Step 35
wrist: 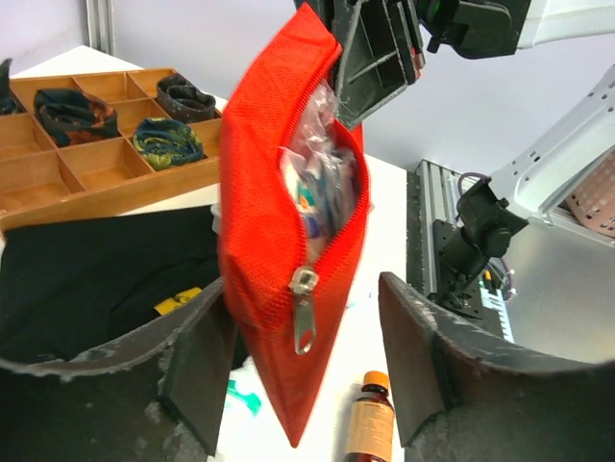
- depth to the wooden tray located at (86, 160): 495 mm
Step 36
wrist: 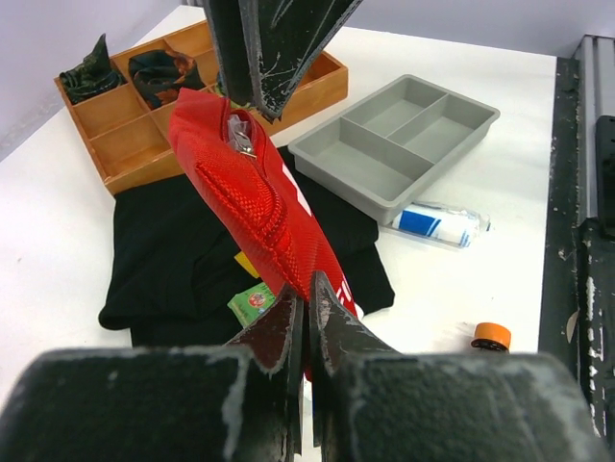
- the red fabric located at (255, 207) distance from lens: 135 mm
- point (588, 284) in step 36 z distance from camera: 366 mm
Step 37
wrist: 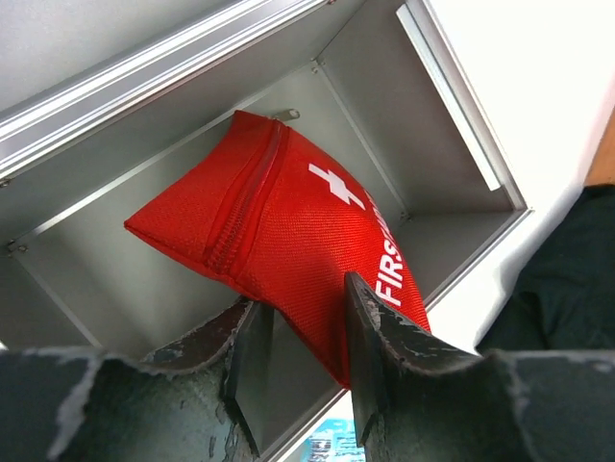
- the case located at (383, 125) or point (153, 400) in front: point (153, 400)
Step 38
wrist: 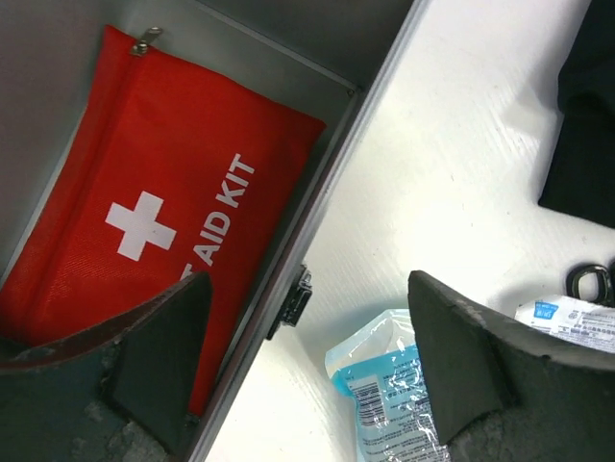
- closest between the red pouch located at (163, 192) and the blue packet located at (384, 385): the red pouch
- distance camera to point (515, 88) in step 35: 716 mm
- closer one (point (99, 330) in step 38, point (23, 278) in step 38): point (99, 330) in step 38
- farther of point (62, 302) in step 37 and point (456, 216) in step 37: point (456, 216) in step 37
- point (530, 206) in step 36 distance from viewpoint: 423 mm
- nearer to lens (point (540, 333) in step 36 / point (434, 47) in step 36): point (540, 333) in step 36
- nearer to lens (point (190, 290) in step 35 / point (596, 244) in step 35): point (190, 290) in step 35
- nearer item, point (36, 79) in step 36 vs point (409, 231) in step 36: point (409, 231) in step 36
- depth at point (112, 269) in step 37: 239 mm
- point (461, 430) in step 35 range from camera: 66 mm
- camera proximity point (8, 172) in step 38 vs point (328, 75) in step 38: point (8, 172) in step 38
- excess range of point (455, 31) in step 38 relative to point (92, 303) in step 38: 40 mm
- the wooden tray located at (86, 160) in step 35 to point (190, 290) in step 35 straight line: 254 mm
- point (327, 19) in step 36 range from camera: 162 mm
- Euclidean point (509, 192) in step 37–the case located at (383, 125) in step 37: 99 mm
